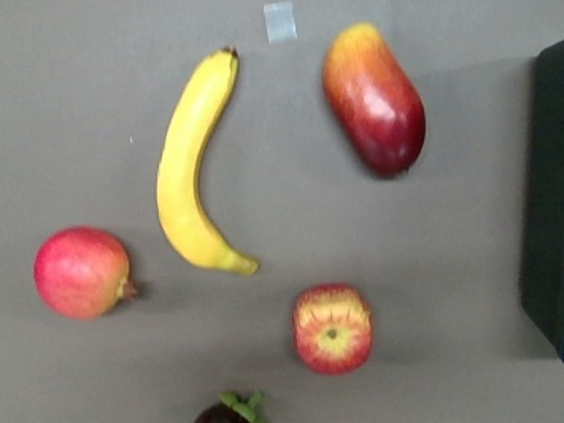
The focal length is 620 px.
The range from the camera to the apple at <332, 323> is 48.7 cm.
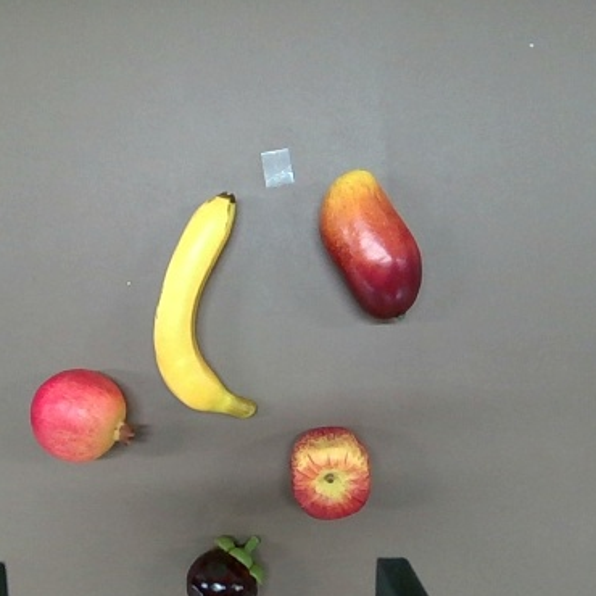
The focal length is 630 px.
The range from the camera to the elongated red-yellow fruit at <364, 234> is 47.8 cm.
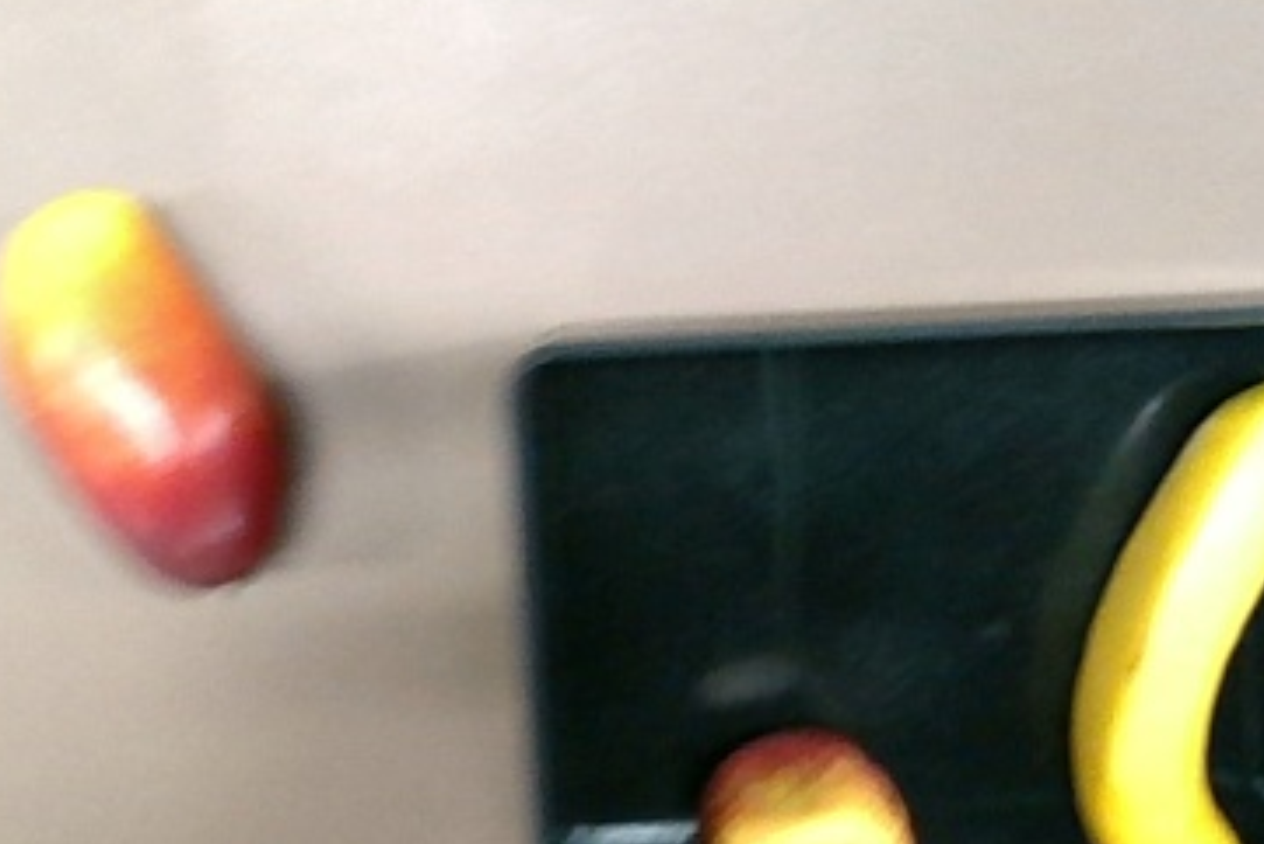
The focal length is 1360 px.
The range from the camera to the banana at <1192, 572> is 42.9 cm.
